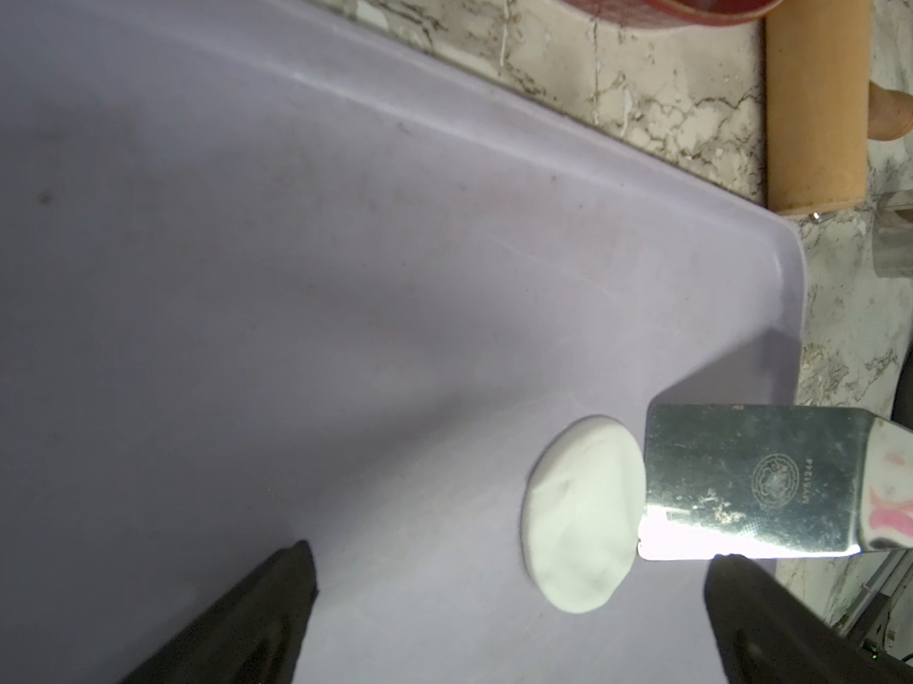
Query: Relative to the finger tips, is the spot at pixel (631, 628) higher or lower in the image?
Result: lower
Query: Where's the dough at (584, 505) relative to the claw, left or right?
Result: right
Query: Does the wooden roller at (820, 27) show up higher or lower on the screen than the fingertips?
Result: higher
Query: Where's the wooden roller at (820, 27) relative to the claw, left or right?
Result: right
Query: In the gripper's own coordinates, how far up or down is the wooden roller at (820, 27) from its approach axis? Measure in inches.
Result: up by 4.5 inches
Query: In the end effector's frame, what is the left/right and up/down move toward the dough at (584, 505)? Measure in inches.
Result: right by 1.1 inches, then down by 1.2 inches
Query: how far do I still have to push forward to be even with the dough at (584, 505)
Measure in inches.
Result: around 1.8 inches
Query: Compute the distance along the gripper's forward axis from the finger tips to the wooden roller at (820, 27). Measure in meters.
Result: around 0.161 meters
